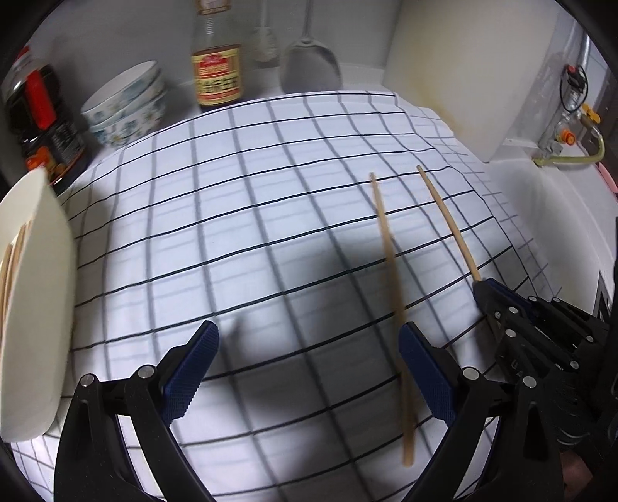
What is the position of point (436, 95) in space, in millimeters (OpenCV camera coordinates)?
(213, -273, 284)

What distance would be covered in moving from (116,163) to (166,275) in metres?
0.178

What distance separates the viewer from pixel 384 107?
0.273 metres

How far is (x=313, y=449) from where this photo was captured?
104 mm

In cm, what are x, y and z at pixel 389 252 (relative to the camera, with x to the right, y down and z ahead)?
(6.1, -0.5, 17.4)

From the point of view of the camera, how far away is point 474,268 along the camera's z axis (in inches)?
6.80

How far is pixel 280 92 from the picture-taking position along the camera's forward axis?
0.303m

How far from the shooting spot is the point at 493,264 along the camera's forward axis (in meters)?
0.176

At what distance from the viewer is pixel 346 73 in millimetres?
346

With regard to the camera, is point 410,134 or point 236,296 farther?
point 410,134

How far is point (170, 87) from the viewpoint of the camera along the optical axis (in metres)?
0.249

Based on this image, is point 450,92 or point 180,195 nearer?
point 180,195

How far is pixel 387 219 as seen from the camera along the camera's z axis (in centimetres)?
19.0

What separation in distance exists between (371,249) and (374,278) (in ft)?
0.077

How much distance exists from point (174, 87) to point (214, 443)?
43.2cm

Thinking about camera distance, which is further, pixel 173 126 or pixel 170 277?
pixel 173 126

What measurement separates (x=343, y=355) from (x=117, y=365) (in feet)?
0.516
